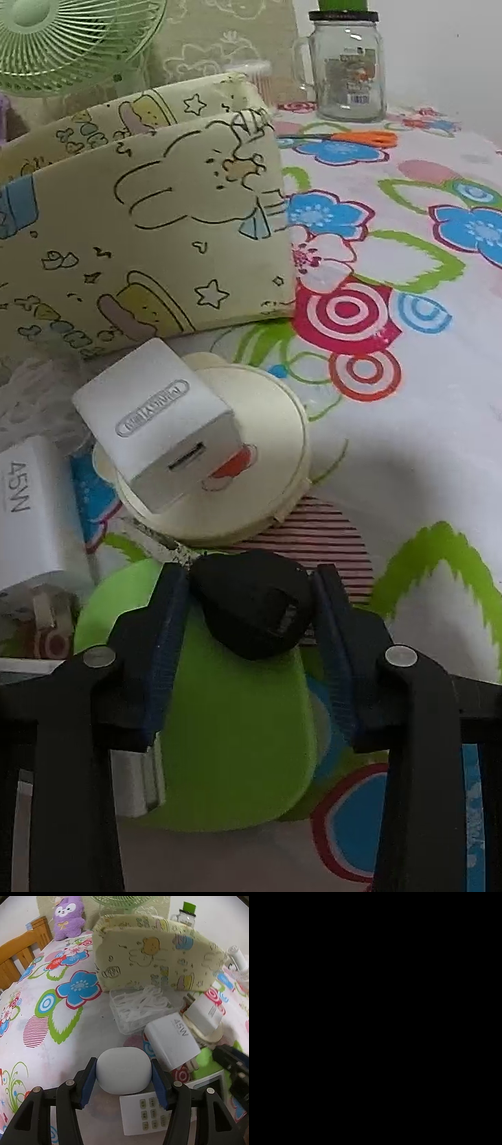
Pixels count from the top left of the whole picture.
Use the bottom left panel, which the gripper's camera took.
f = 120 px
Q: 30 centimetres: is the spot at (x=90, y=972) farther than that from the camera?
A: nope
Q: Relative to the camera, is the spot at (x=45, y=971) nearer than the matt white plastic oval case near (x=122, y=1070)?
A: nope
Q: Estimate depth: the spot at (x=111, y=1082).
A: 9.5 centimetres
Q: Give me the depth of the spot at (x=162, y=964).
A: 13.4 centimetres
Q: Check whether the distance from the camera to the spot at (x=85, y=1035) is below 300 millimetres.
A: yep
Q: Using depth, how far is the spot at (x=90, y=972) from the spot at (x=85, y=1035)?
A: 13.1 centimetres
